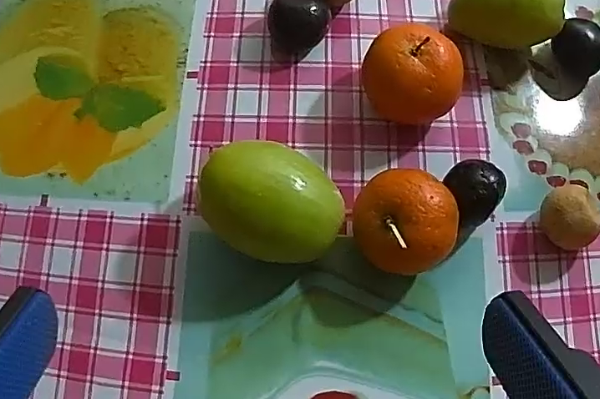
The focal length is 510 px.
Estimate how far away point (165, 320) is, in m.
0.18
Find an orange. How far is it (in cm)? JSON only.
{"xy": [412, 70], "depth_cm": 17.6}
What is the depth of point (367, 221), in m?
0.17
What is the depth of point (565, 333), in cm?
16.0
